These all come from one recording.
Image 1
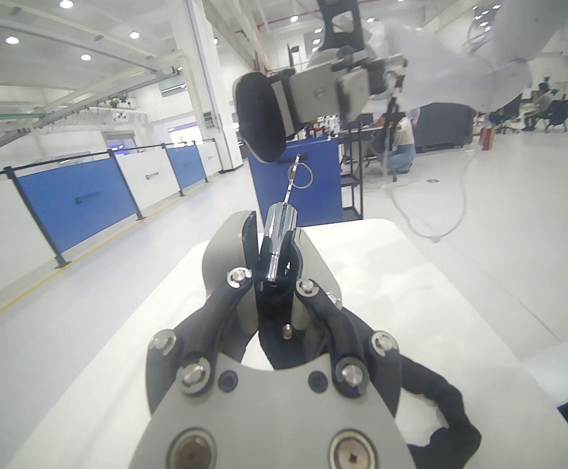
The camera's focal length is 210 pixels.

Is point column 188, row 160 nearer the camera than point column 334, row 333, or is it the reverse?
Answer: point column 334, row 333
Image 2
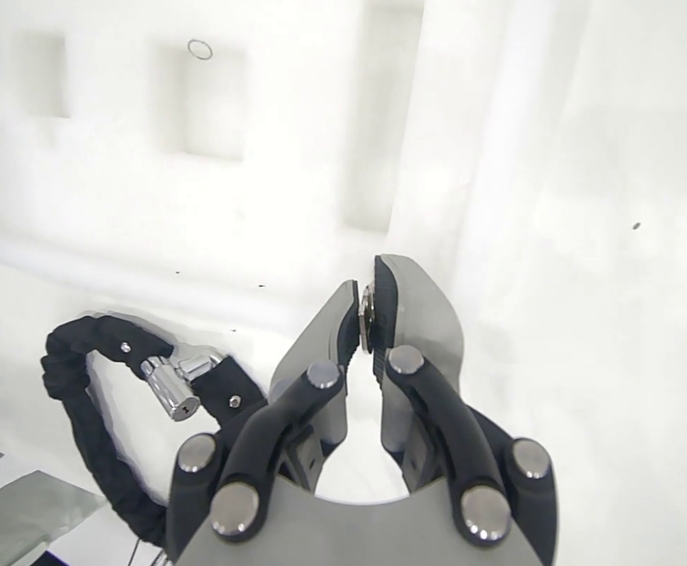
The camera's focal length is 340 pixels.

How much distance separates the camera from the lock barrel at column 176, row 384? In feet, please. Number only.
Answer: 0.7
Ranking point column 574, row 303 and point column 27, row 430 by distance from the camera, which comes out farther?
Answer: point column 27, row 430
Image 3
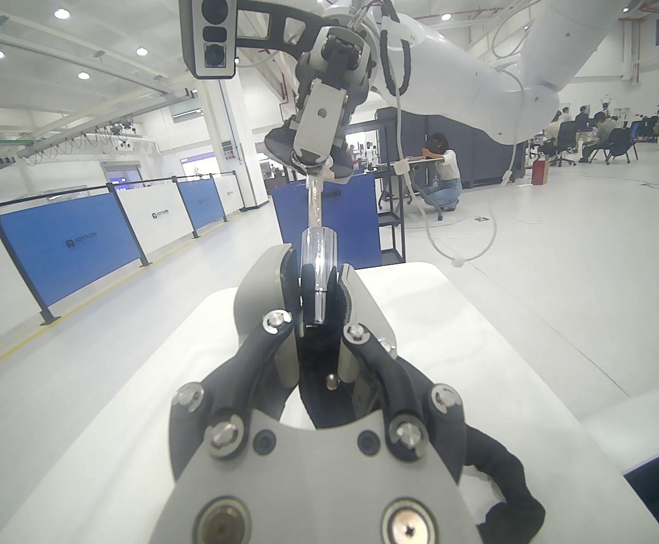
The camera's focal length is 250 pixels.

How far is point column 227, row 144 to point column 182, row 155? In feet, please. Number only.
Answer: 4.4
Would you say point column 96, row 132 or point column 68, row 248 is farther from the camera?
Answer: point column 96, row 132
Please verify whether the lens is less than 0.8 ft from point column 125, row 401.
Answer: Nope
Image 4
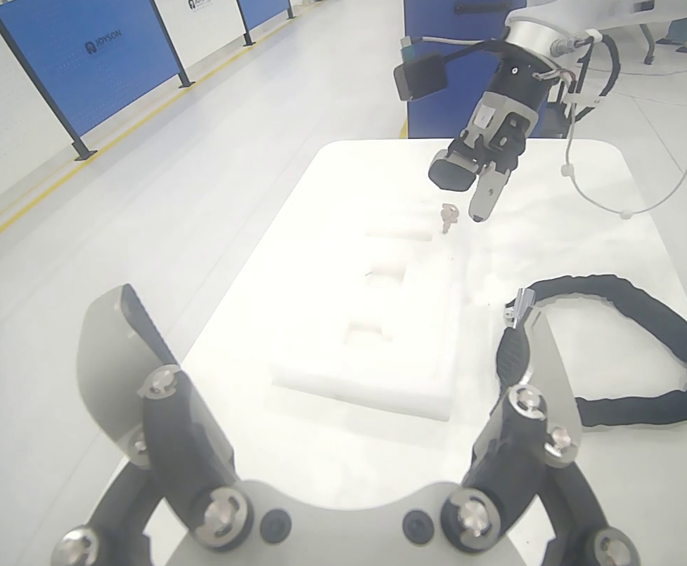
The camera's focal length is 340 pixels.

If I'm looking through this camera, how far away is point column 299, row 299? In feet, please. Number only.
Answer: 1.5
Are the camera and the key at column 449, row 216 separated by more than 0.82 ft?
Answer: Yep
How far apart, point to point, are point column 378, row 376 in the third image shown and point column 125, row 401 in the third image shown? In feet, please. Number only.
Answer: 1.4
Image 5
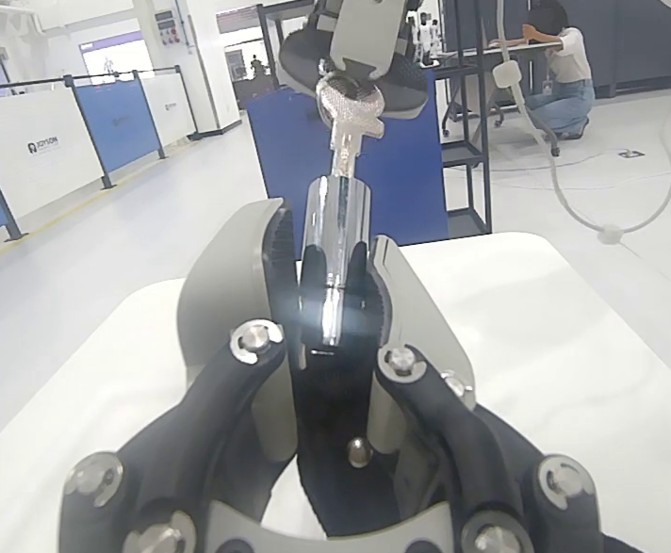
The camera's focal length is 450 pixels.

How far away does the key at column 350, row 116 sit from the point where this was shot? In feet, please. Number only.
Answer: 0.5
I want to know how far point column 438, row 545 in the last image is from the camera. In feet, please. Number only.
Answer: 0.2
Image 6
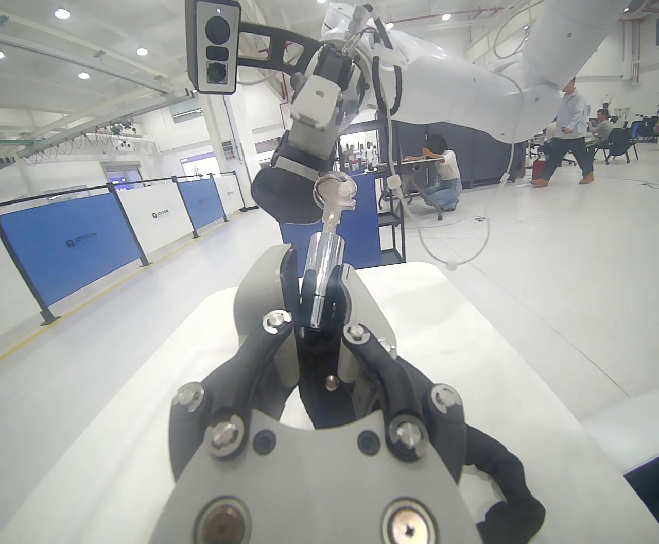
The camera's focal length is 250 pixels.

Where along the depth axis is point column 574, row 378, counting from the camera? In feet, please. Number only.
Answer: 2.8
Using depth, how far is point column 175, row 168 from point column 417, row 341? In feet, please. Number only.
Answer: 22.9
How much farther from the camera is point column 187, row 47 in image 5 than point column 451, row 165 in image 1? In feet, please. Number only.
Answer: 7.2
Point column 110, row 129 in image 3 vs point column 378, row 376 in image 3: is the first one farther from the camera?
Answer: Yep
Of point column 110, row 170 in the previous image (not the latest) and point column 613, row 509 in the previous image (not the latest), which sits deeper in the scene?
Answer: point column 110, row 170 in the previous image (not the latest)
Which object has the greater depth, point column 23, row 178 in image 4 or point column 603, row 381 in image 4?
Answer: point column 23, row 178 in image 4
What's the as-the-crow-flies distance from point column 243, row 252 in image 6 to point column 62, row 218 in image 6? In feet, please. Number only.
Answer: 5.8
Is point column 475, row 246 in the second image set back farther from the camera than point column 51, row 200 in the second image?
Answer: Nope
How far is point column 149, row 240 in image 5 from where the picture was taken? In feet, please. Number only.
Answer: 9.0
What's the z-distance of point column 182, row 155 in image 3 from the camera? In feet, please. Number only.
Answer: 18.9
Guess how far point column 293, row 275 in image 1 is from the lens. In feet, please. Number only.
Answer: 0.4
